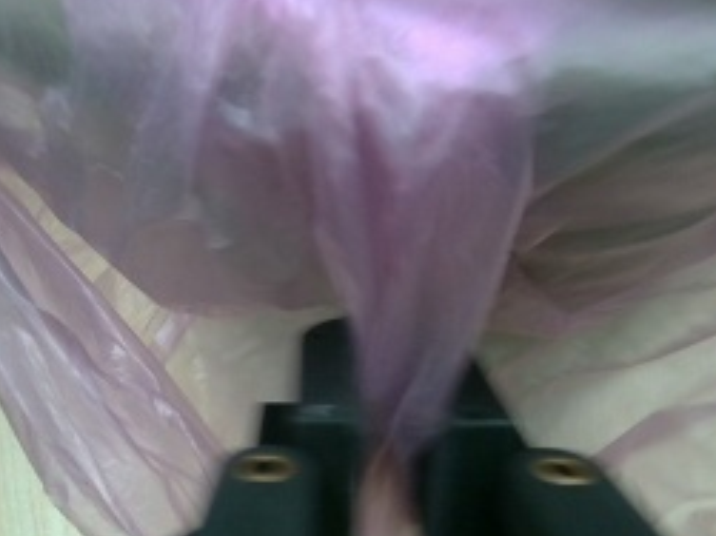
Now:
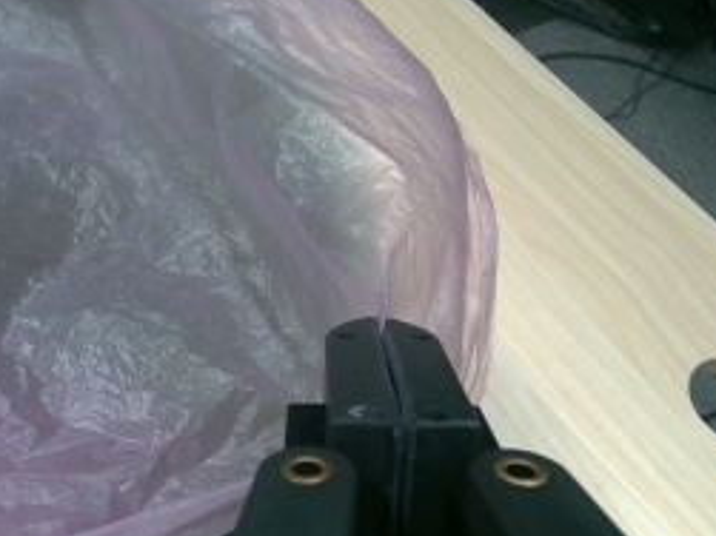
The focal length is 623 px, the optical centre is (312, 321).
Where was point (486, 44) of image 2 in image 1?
out of view
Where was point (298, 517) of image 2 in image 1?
on the gripper
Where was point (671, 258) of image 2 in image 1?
out of view
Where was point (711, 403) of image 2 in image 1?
out of view
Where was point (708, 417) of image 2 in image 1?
out of view
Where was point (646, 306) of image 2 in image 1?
out of view
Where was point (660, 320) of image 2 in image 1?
out of view
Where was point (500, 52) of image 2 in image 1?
out of view
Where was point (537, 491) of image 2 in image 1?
on the gripper
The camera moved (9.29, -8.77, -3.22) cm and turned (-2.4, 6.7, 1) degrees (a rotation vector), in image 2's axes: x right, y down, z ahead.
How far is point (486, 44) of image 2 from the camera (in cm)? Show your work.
Match in image 1: out of view, so can't triangulate
Depth ≈ 46.8 cm
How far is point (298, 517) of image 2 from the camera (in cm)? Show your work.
Match in image 1: it moves with the camera, so can't triangulate
Depth ≈ 6.2 cm
